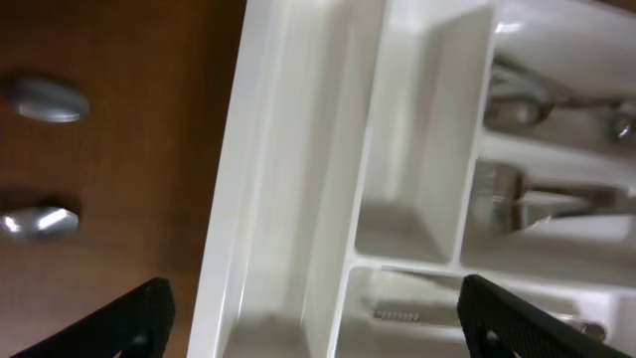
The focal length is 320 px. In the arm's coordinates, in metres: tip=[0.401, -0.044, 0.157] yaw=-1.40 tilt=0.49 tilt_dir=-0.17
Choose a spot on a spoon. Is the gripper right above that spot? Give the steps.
Spoon: pixel (32, 223)
Where the gripper would land: (280, 223)
Gap right in the image ≈ -0.175 m
Gap up in the image ≈ 0.001 m
Image right, in the arm's axes = (cos(yaw), sin(yaw)) = (cos(-1.40), sin(-1.40)) = (0.170, -0.985)
Image up, in the arm's axes = (-sin(yaw), cos(yaw)) = (0.985, 0.170)
Move = gap right × image right + gap up × image up = -0.175 × (0.170, -0.985) + 0.001 × (0.985, 0.170) = (-0.029, 0.173) m
Goal = tip + move = (0.401, -0.044) + (-0.029, 0.173) = (0.372, 0.129) m
Length of the move = √((-0.029)² + 0.173²) = 0.175 m
Lined up (within 0.02 m)? 0.175 ≥ 0.02, so no
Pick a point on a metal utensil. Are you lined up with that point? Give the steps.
Metal utensil: pixel (47, 99)
Where the gripper would land: (280, 223)
Gap right in the image ≈ -0.166 m
Gap up in the image ≈ 0.087 m
Image right, in the arm's axes = (cos(yaw), sin(yaw)) = (cos(-1.40), sin(-1.40)) = (0.170, -0.985)
Image up, in the arm's axes = (-sin(yaw), cos(yaw)) = (0.985, 0.170)
Move = gap right × image right + gap up × image up = -0.166 × (0.170, -0.985) + 0.087 × (0.985, 0.170) = (0.057, 0.178) m
Goal = tip + move = (0.401, -0.044) + (0.057, 0.178) = (0.458, 0.134) m
Length of the move = √(0.057² + 0.178²) = 0.187 m
Lined up (within 0.02 m)? 0.187 ≥ 0.02, so no
